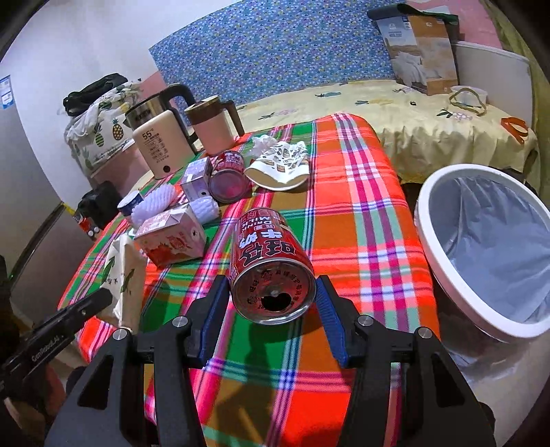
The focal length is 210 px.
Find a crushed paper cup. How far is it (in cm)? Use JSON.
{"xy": [277, 164], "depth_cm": 27.7}
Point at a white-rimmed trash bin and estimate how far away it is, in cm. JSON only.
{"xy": [443, 261], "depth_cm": 12.3}
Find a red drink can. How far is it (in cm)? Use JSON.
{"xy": [272, 263], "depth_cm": 10.2}
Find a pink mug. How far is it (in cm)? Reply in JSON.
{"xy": [213, 124], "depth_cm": 42.7}
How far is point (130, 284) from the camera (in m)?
0.150
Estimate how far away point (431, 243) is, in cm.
13.8
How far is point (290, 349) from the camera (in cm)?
12.7
